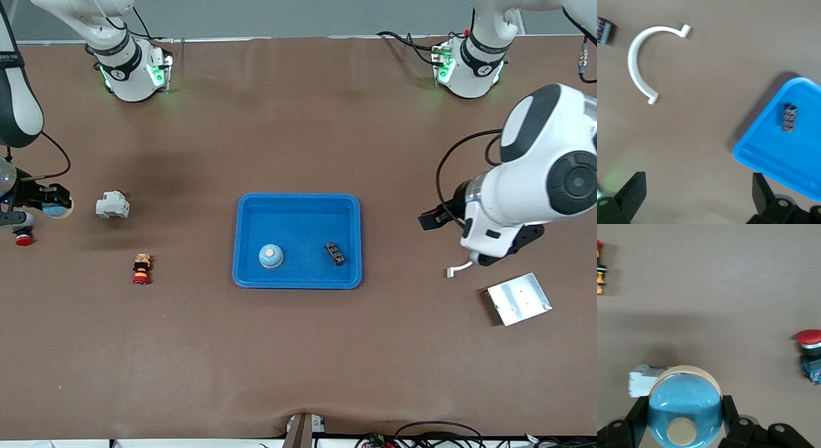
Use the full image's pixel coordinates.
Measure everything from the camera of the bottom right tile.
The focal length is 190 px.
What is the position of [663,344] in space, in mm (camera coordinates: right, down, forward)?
(-76, 15, 310)

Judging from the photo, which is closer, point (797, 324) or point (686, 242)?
point (686, 242)

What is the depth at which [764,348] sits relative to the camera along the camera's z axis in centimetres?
31.2

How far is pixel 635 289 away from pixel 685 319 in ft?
0.302

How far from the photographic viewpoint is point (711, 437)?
132 mm

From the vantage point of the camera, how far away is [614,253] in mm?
278

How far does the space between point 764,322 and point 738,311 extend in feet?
0.146

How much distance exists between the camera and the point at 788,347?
0.311 m

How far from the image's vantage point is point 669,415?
12.4cm

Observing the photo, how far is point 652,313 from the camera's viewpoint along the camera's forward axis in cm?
29.9

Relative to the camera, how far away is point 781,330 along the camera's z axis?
1.004 ft

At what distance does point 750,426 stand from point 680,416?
4.5 cm

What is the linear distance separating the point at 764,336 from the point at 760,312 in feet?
0.133

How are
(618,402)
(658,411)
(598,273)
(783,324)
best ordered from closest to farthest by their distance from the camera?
1. (658,411)
2. (598,273)
3. (783,324)
4. (618,402)

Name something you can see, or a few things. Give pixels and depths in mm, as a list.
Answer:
- blue bell (684, 408): 124 mm

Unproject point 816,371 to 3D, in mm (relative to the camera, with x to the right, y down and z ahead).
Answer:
(161, 53, 290)

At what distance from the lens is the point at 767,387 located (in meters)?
0.326

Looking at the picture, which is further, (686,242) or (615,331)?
(615,331)
